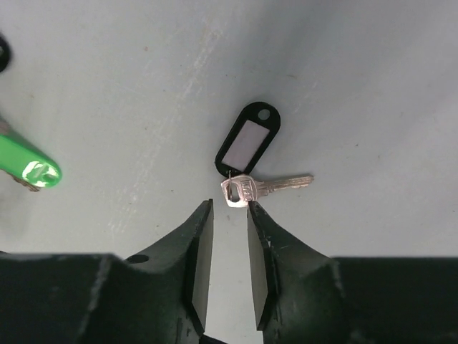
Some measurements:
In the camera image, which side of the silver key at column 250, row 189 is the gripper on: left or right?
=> left
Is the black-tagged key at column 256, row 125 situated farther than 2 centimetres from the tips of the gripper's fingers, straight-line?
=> Yes.
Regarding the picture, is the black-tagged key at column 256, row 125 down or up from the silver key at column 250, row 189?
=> up
